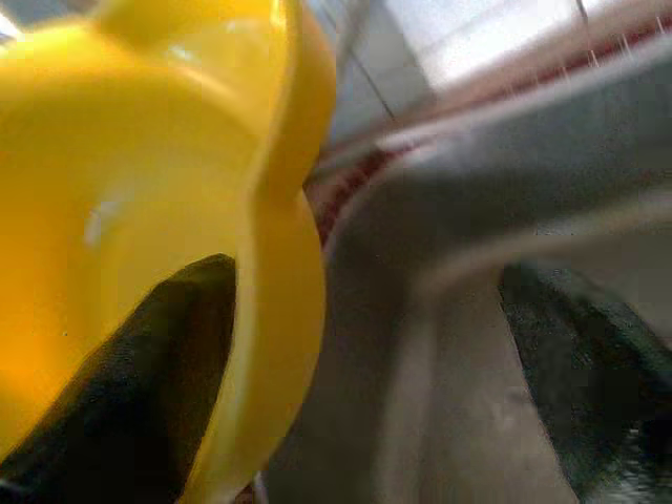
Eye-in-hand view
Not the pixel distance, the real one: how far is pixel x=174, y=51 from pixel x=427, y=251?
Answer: 355 millimetres
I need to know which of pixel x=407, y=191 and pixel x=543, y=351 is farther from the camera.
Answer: pixel x=407, y=191
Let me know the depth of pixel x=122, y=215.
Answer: 144 millimetres
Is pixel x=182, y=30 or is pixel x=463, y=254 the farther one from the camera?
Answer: pixel x=463, y=254
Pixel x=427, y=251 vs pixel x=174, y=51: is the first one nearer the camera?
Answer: no
